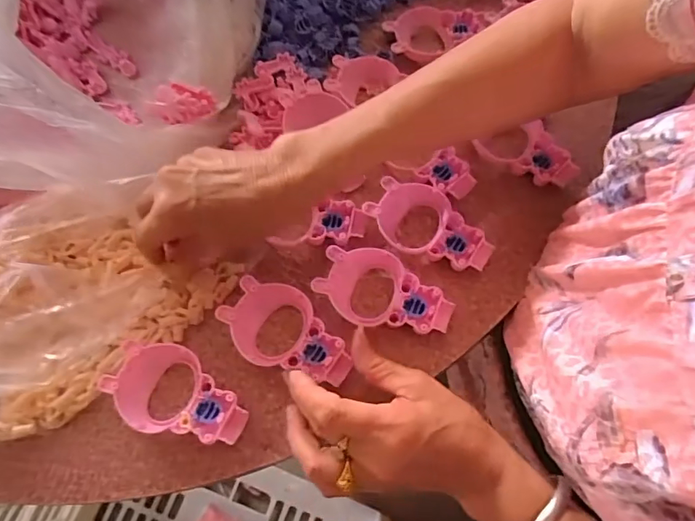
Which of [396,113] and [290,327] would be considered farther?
[290,327]

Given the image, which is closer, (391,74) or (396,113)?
(396,113)

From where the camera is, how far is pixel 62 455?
34.1 cm

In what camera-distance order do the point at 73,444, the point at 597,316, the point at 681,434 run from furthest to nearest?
the point at 73,444
the point at 597,316
the point at 681,434

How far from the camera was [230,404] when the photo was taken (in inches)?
12.99

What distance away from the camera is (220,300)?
375 mm

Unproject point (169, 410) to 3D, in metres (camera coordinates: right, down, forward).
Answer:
(-0.131, 0.110, 0.349)

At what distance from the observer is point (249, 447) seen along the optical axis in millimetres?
337

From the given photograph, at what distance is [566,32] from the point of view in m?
0.301

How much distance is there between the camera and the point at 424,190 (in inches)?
15.31

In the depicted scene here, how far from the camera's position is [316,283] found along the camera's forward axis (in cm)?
35.7

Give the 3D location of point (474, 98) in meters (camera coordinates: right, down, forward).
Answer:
(0.085, -0.109, 0.321)

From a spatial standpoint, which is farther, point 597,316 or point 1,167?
point 1,167

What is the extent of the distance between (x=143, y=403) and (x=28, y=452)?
92 millimetres

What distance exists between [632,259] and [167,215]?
0.880 ft

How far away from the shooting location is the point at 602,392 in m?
0.240

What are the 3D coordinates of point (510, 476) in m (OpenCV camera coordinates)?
(0.101, 0.134, 0.295)

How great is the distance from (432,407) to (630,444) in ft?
0.359

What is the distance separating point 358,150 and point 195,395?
8.11 inches

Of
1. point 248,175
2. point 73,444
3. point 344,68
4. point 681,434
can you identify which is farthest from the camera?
point 344,68

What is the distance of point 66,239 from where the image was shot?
382 mm

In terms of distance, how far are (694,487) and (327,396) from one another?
0.578 feet

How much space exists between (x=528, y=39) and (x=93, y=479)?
1.377ft
